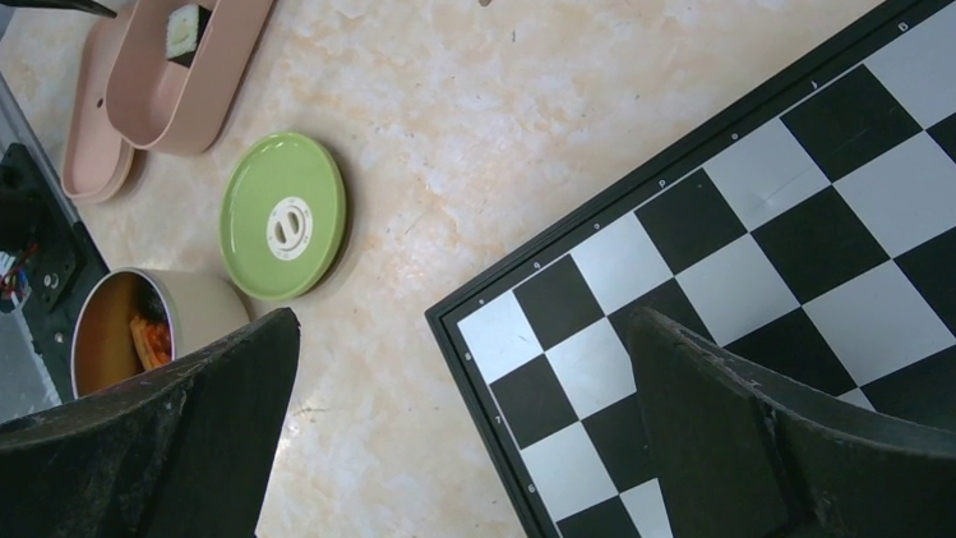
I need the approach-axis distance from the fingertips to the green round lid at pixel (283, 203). 18.5 centimeters
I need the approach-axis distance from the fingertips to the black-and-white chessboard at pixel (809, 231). 6.6 centimeters
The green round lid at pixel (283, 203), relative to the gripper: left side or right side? left
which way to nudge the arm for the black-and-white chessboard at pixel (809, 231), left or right right
